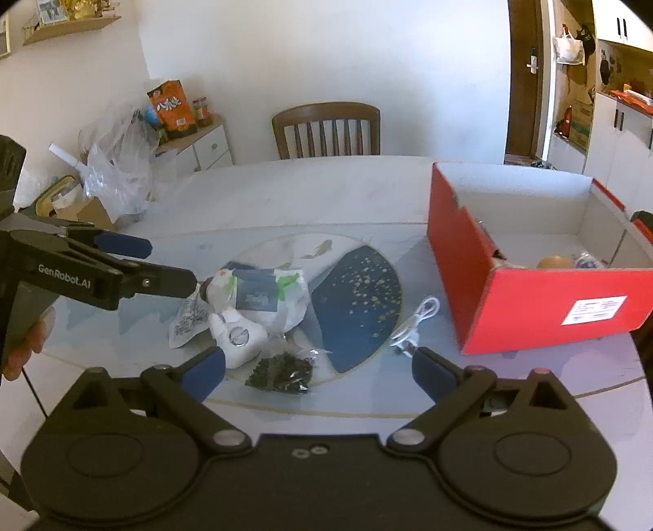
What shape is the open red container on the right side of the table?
Rectangular box
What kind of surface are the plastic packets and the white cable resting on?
They are resting on a pale tabletop with a patterned design.
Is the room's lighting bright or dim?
Bright
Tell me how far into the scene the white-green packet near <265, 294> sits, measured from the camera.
30.7 cm.
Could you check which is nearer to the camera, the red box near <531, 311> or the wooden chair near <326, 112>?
The red box.
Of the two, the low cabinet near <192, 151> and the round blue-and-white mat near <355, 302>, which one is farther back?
The low cabinet.
